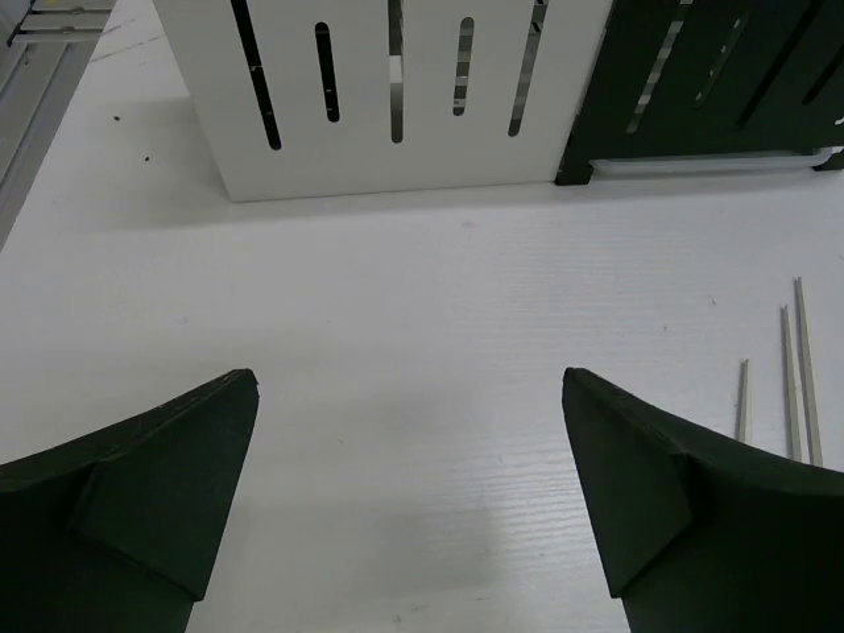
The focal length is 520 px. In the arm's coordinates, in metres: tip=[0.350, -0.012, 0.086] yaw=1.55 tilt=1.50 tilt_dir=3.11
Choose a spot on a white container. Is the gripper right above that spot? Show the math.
White container: pixel (384, 132)
Where the gripper would land: (407, 467)
Error right in the picture ≈ -0.013 m
Error up in the picture ≈ 0.156 m
Picture right, in the arm's axes = (cos(yaw), sin(yaw)) = (cos(1.55), sin(1.55)) = (0.021, 1.000)
Picture up, in the arm's axes = (-sin(yaw), cos(yaw)) = (-1.000, 0.021)
Move = error right × picture right + error up × picture up = -0.013 × (0.021, 1.000) + 0.156 × (-1.000, 0.021) = (-0.156, -0.010) m
New position = tip + move = (0.350, -0.012) + (-0.156, -0.010) = (0.194, -0.022) m
Length of the move = √((-0.156)² + (-0.010)²) = 0.156 m
Lined up (within 0.02 m)? 0.156 ≥ 0.02, so no
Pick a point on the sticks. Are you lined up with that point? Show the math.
Sticks: pixel (789, 371)
Where the gripper would land: (407, 467)
Error right in the picture ≈ 0.178 m
Error up in the picture ≈ 0.045 m
Picture right, in the arm's axes = (cos(yaw), sin(yaw)) = (cos(1.55), sin(1.55)) = (0.021, 1.000)
Picture up, in the arm's axes = (-sin(yaw), cos(yaw)) = (-1.000, 0.021)
Move = error right × picture right + error up × picture up = 0.178 × (0.021, 1.000) + 0.045 × (-1.000, 0.021) = (-0.041, 0.179) m
New position = tip + move = (0.350, -0.012) + (-0.041, 0.179) = (0.309, 0.167) m
Length of the move = √((-0.041)² + 0.179²) = 0.184 m
Lined up (within 0.02 m)? 0.184 ≥ 0.02, so no
